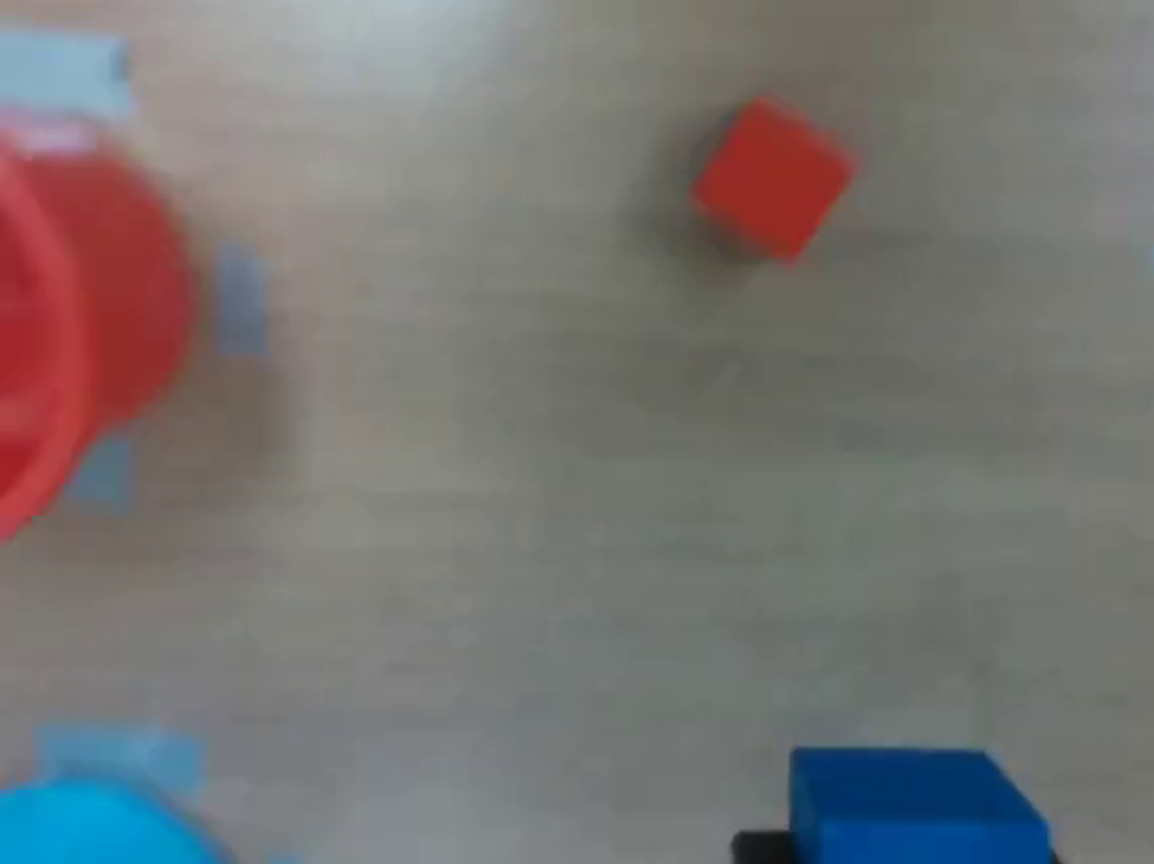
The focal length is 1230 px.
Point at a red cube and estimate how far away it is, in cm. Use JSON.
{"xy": [776, 172], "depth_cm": 25.0}
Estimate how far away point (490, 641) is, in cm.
31.4
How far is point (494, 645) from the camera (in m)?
0.315
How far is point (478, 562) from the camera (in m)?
0.308
